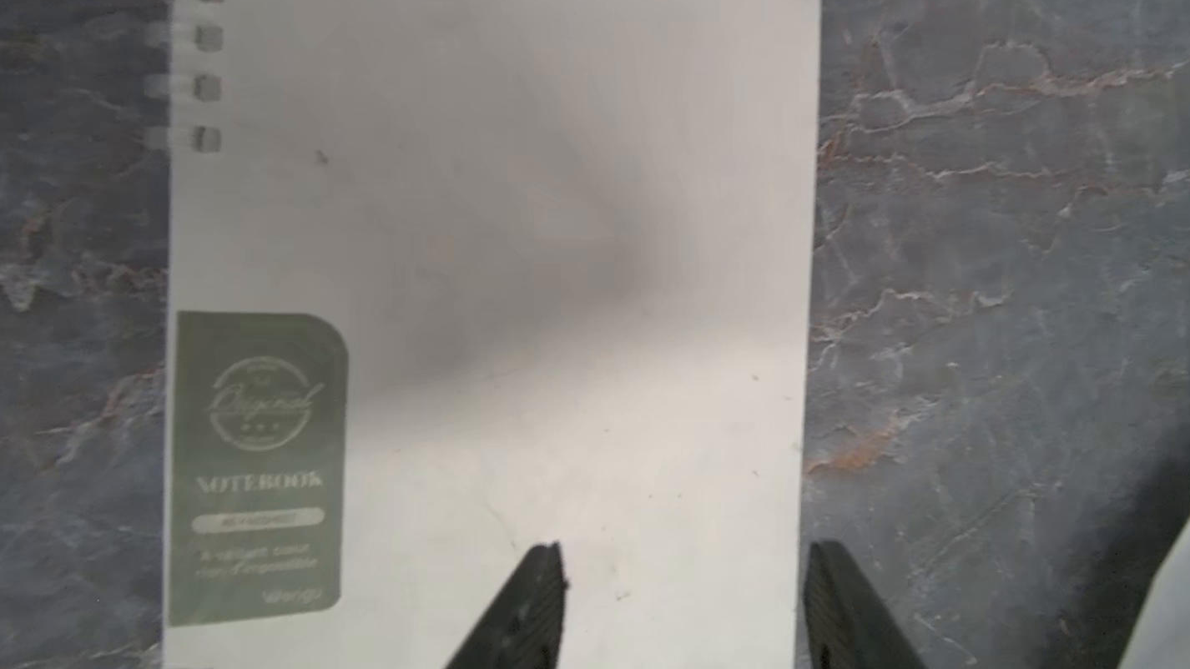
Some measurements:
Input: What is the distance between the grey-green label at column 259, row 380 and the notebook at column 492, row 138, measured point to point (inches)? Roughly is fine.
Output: about 3 in
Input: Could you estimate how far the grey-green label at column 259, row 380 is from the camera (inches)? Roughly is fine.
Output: about 5 in
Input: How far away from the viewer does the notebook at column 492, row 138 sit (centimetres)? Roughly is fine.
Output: about 14 cm
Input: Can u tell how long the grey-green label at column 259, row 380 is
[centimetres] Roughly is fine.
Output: about 7 cm
